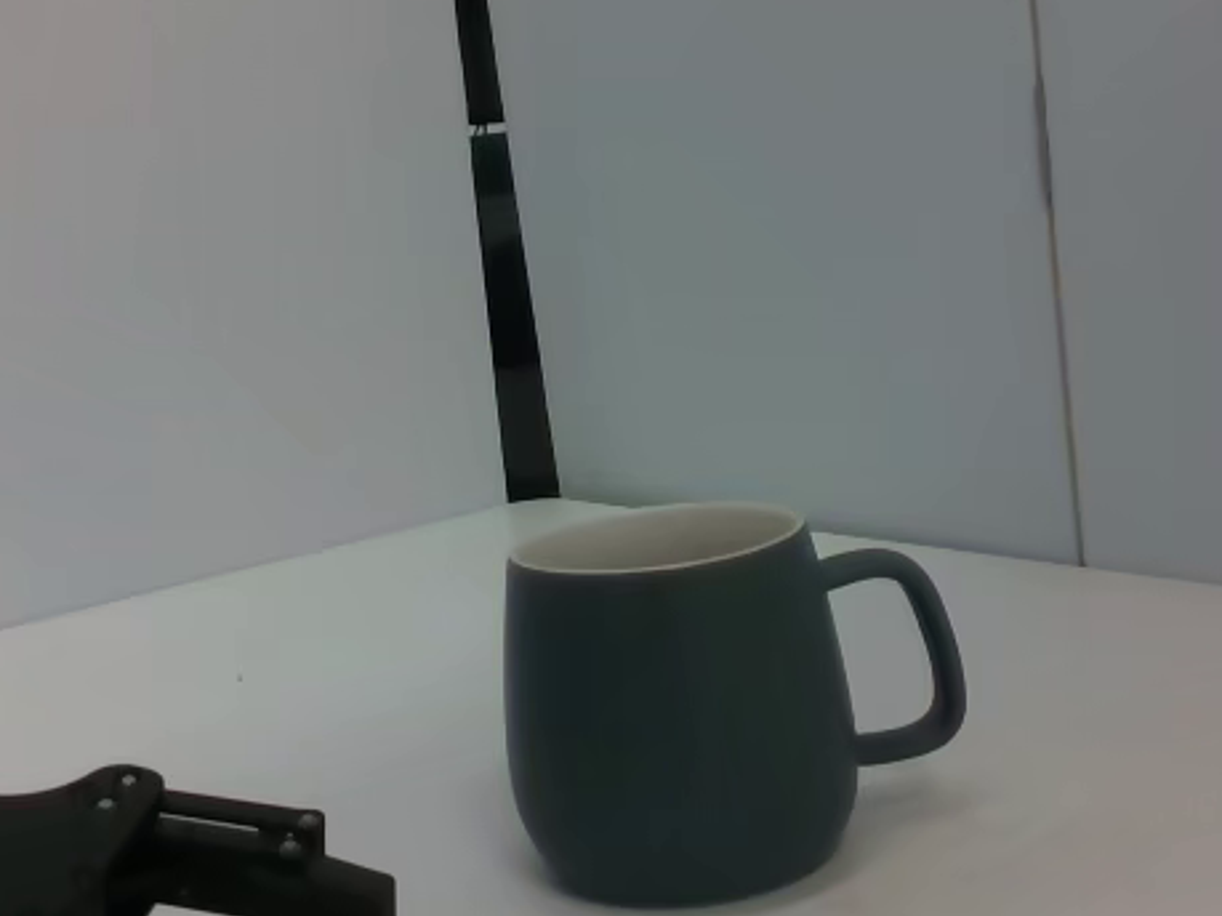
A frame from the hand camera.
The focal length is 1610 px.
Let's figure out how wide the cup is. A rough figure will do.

Somewhere near 132 mm.

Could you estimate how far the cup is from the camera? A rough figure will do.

It's roughly 406 mm from the lens.

